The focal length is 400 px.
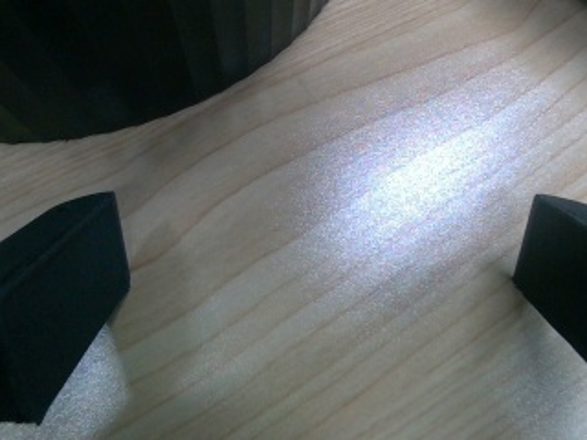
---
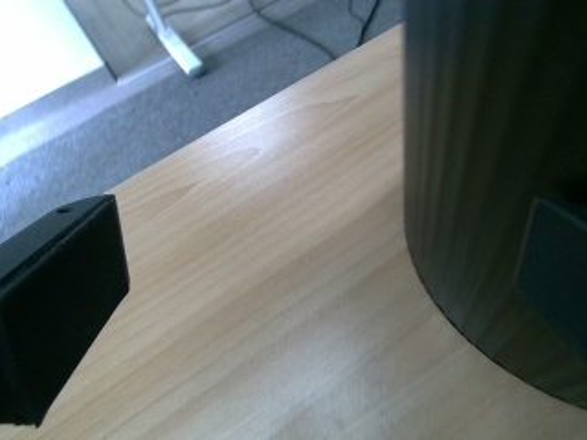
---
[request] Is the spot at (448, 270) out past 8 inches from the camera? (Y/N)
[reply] N
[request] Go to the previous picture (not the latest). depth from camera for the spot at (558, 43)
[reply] The depth is 5.0 inches.
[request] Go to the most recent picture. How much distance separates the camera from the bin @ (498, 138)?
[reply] The depth is 3.8 inches.
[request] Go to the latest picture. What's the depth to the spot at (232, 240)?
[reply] Roughly 9.6 inches.
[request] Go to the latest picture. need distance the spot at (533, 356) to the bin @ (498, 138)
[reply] Close to 4.1 inches.
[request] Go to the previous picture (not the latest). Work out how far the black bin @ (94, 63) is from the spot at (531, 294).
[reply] The distance is about 4.3 inches.
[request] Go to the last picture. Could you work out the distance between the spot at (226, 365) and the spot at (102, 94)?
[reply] Just about 59.7 inches.
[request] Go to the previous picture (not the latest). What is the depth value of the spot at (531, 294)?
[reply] I'd estimate 3.6 inches.
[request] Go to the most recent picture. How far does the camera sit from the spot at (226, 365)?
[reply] 8.0 inches from the camera.
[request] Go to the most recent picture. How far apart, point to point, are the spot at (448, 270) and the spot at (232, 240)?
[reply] Estimated: 5.0 inches.
